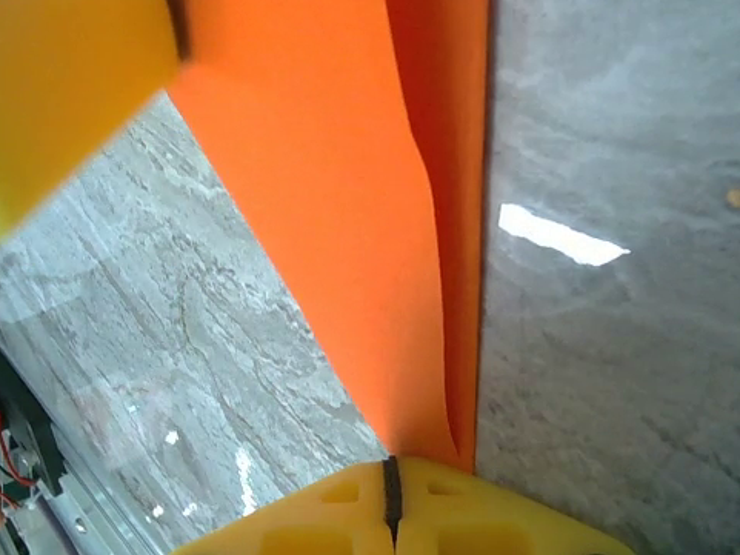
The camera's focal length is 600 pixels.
In this image, the depth of the surface at (163, 541) is roughly 24.2 centimeters.
In the depth comparison of the surface at (253, 495) and the surface at (193, 68), the closer one is the surface at (193, 68).
The range from the camera to the surface at (410, 140) is 6.7 centimeters.
